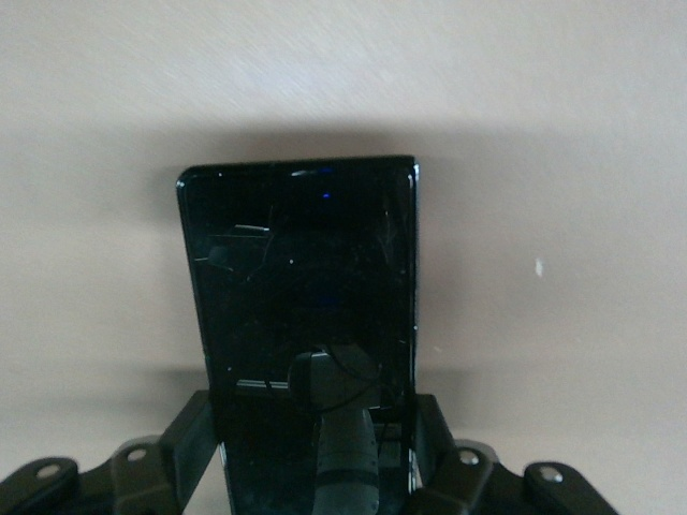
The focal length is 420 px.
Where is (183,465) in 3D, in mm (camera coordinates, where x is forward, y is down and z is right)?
(120, 60, -48)

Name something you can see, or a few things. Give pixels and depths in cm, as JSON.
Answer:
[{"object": "slim black glossy phone", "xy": [303, 311], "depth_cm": 12.8}]

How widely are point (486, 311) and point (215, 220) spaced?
0.095 m

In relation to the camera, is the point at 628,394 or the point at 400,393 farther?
the point at 628,394

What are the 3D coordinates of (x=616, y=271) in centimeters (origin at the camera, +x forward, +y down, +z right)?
(14.1, 0.4, 9.3)

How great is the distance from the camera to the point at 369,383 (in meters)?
0.135

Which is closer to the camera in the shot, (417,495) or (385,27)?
(417,495)

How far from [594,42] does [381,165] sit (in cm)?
7.3

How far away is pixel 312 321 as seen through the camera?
0.422ft

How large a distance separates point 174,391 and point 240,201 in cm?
8.2

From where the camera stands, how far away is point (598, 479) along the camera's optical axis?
6.62 inches

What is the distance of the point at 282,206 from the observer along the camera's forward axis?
0.388ft

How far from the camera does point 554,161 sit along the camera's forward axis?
0.427 ft

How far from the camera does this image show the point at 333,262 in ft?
0.403

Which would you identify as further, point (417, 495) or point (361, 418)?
point (361, 418)

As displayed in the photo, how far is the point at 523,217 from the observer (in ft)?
0.444

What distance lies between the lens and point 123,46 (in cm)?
11.9

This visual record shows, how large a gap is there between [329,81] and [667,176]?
0.112 meters
